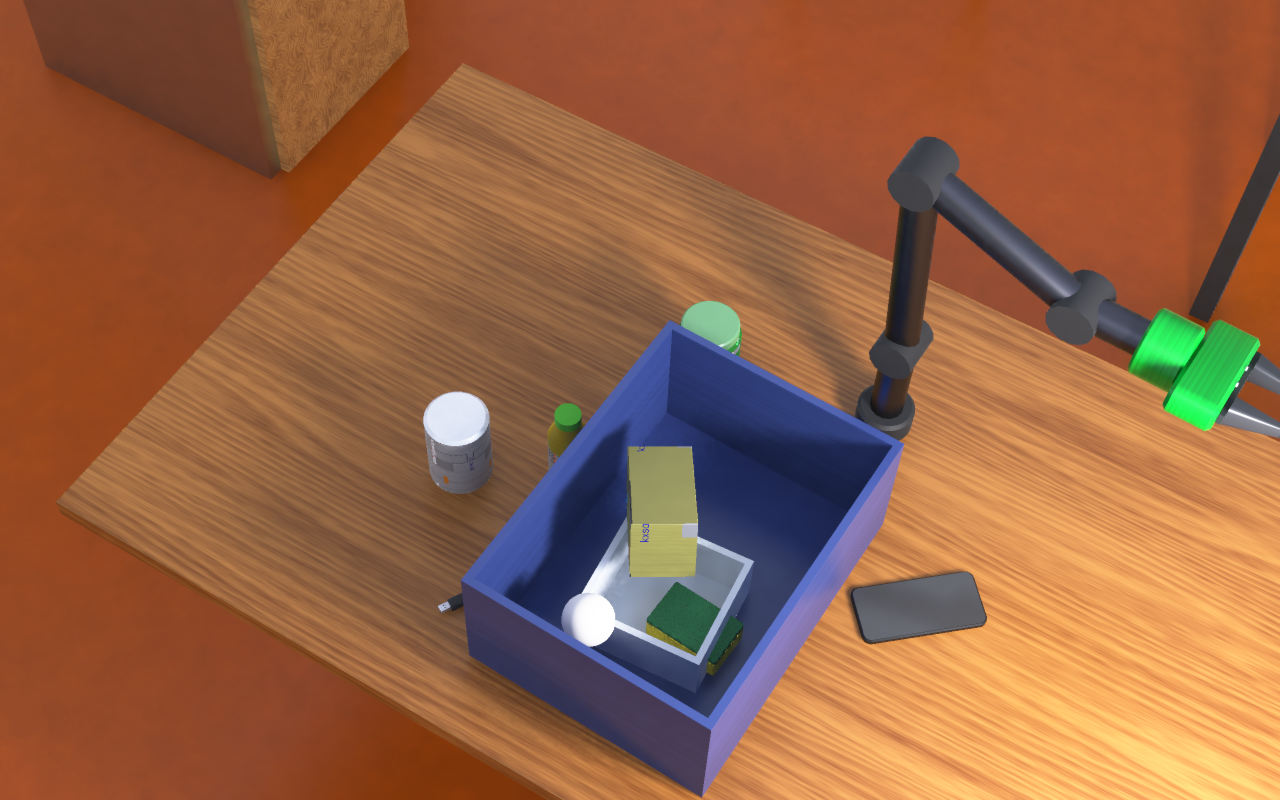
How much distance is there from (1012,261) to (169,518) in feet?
3.24

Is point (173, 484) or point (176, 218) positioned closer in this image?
point (173, 484)

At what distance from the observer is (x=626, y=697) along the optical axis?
182.2 cm

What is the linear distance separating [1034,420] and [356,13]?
1600 mm

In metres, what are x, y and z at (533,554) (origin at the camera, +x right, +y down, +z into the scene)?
(-0.117, 0.169, 1.985)

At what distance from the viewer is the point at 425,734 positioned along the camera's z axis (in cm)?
266.4

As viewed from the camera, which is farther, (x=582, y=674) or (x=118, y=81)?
(x=118, y=81)

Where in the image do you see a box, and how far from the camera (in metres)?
[661, 511], 1.899 metres

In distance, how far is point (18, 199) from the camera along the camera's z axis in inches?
126.90

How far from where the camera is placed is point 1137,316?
181.3 cm

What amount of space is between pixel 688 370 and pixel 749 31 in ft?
5.23

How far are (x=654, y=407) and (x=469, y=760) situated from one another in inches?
30.81

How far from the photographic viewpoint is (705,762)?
1.83 metres

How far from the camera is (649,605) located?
6.632 feet

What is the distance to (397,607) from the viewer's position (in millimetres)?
2019

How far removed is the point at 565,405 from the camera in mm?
2017

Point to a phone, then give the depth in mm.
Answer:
[918, 607], 2026 mm

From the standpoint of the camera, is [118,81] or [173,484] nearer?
[173,484]

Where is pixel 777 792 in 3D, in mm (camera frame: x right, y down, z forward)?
(145, 413, 1907)
